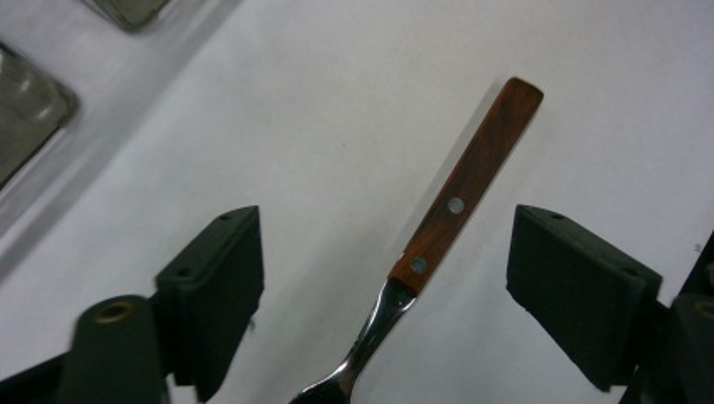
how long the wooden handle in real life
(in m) About 0.097 m
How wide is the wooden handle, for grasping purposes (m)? About 0.014 m
